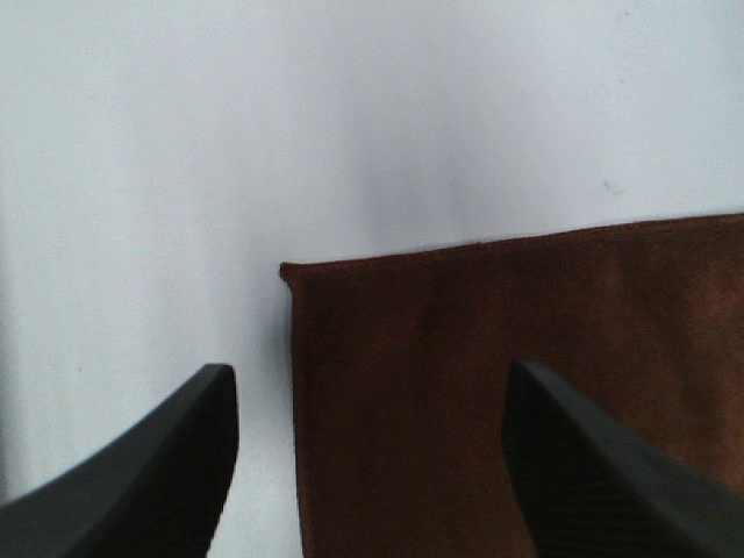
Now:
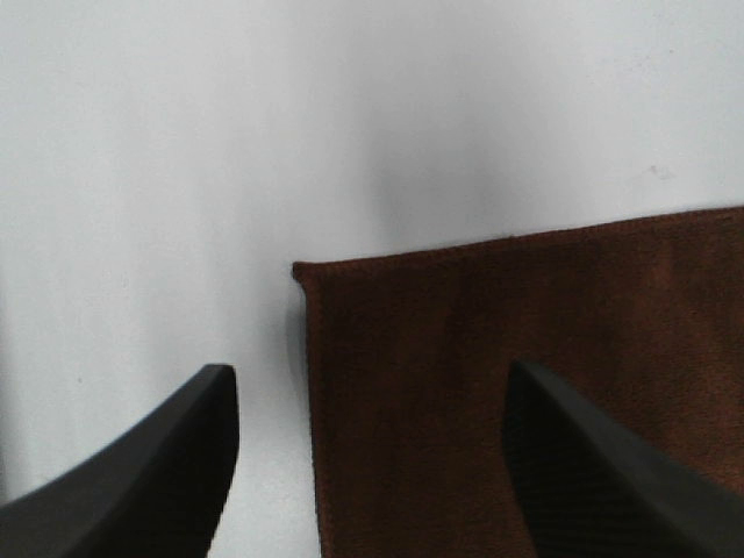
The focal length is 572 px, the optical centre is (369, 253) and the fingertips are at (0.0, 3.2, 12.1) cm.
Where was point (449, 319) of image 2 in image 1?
[422, 317]
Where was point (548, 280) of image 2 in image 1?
[511, 283]
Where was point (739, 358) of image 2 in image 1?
[682, 355]
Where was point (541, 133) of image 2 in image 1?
[508, 150]
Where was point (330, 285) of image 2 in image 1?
[314, 285]
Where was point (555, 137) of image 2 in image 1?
[520, 154]
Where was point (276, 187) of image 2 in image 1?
[268, 193]
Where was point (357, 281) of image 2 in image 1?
[339, 281]
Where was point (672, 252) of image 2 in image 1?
[620, 259]
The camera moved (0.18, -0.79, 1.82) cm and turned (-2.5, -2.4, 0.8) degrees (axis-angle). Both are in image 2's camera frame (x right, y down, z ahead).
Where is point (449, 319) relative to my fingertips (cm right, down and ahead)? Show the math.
Same point in image 1: (422, 317)
Lens distortion: small
Without the rotation = (422, 317) rotated by (2.5, 2.4, -0.8) degrees = (447, 291)
Shift in y = 291 - 319 = -28 px
Pixels from centre = 291 - 253 = 38 px
Depth = (focal length * move down - pixels from centre * move ahead) / shift = (572 * (-0.79) - 38 * 1.82) / (-28) = (-451.88 - 69.16) / (-28) = -521.04 / (-28) = 18.6 cm
Right of the camera = (x - centre x) * depth / focal length = (449 - 369) * 18.6 / 572 = 2.6 cm
Down from the camera = (y - centre y) * depth / focal length = (319 - 253) * 18.6 / 572 = 2.1 cm
Offset = (right, down, depth) - fingertips = (2.6, 2.1, 18.6) - (0.0, 3.2, 12.1) = (2.6, -1.1, 6.5) cm
Between the fingers? no
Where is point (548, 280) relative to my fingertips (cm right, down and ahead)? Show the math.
Same point in image 1: (511, 283)
Lens distortion: small
Without the rotation = (511, 283) rotated by (2.5, 2.4, -0.8) degrees = (537, 256)
Shift in y = 256 - 280 = -24 px
Pixels from centre = 256 - 253 = 3 px
Depth = (focal length * move down - pixels from centre * move ahead) / shift = (572 * (-0.79) - 3 * 1.82) / (-24) = (-451.88 - 5.46) / (-24) = -457.34 / (-24) = 19.1 cm
Right of the camera = (x - centre x) * depth / focal length = (548 - 369) * 19.1 / 572 = 6.0 cm
Down from the camera = (y - centre y) * depth / focal length = (280 - 253) * 19.1 / 572 = 0.9 cm
Offset = (right, down, depth) - fingertips = (6.0, 0.9, 19.1) - (0.0, 3.2, 12.1) = (6.0, -2.3, 7.0) cm
Between the fingers? no
